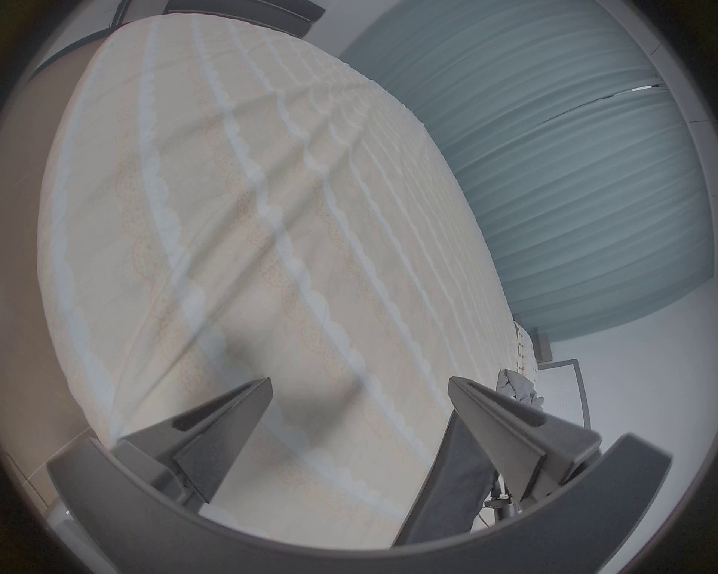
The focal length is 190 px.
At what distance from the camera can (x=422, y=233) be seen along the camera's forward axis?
0.33m

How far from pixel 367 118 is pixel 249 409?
1.634ft

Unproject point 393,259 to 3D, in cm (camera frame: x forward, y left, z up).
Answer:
(23.8, -4.3, 3.5)

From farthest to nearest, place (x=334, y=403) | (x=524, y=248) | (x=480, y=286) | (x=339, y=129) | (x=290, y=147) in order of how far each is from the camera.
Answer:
(x=524, y=248), (x=480, y=286), (x=339, y=129), (x=290, y=147), (x=334, y=403)

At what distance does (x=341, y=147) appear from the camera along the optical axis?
223 mm

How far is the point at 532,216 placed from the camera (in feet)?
3.44

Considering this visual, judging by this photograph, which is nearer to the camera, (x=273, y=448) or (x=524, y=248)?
(x=273, y=448)

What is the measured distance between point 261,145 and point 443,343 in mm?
335

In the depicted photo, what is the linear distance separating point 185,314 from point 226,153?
13.1 cm

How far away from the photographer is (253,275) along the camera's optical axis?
11.8 centimetres

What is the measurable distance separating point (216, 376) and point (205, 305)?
4.1 centimetres

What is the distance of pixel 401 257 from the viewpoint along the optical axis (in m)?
0.25

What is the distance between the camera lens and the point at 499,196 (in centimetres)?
113.4

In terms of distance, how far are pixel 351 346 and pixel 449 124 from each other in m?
1.71

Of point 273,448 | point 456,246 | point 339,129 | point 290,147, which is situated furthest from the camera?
point 456,246

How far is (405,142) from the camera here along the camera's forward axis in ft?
1.55

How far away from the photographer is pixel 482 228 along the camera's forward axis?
1.30 metres

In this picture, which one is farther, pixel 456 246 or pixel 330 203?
pixel 456 246

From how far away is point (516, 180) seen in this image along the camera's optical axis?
3.334 feet

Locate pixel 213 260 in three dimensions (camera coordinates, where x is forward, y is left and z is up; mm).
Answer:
(101, 88, 16)

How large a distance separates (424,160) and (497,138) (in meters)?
1.06

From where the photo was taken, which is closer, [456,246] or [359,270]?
[359,270]

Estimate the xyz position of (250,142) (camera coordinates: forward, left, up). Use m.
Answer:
(0.137, 0.098, 0.133)
